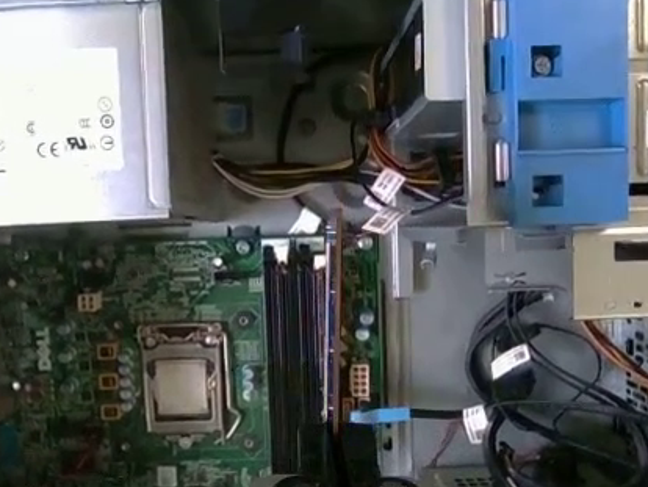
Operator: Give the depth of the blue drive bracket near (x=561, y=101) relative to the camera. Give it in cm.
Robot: Approx. 21.5 cm
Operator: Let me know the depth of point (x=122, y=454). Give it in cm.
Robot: Approx. 36.4 cm
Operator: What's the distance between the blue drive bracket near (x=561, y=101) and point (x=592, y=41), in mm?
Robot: Approx. 22 mm
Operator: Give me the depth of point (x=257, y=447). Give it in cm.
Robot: Approx. 36.8 cm
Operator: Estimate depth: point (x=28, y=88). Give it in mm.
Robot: Approx. 217 mm
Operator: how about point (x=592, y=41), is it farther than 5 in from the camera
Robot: Yes
